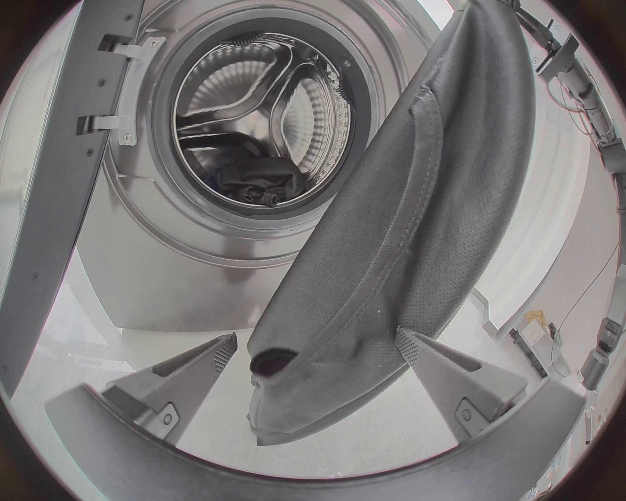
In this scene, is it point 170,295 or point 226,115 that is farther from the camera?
point 226,115

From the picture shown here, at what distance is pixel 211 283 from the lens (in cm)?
27.1

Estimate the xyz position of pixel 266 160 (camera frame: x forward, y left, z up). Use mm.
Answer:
(346, 102, 199)

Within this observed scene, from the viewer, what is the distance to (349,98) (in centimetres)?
22.2

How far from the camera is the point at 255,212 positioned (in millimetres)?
290

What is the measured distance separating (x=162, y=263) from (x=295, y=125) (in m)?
0.48

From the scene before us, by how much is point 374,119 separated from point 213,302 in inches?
17.05

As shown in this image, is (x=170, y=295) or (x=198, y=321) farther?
(x=198, y=321)

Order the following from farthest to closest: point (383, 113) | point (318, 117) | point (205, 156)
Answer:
point (318, 117)
point (205, 156)
point (383, 113)

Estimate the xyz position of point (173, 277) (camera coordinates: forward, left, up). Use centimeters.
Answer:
(22.9, 22.9, -4.6)

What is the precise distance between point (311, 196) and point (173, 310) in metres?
0.35

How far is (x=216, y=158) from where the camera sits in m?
0.39

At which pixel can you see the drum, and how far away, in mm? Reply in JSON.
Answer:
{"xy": [261, 99], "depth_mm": 332}

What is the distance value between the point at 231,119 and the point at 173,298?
43.2cm

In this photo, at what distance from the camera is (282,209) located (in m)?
0.31

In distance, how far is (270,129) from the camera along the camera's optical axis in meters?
0.39

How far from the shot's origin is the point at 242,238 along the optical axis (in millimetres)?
255

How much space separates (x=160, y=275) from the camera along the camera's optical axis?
0.706ft
